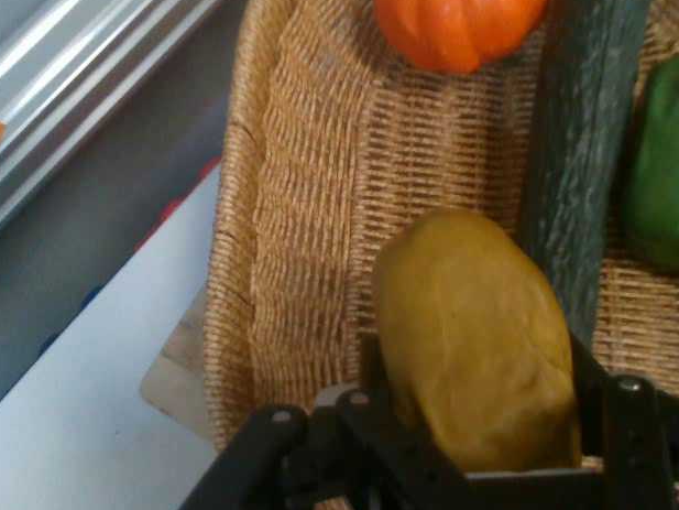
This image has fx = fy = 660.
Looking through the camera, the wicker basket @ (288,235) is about 302 mm away.
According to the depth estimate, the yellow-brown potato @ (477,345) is 150 mm from the camera.
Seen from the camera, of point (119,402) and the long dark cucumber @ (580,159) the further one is point (119,402).
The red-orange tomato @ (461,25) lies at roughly 288 mm from the camera.
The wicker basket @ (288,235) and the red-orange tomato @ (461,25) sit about 118 mm from each other.
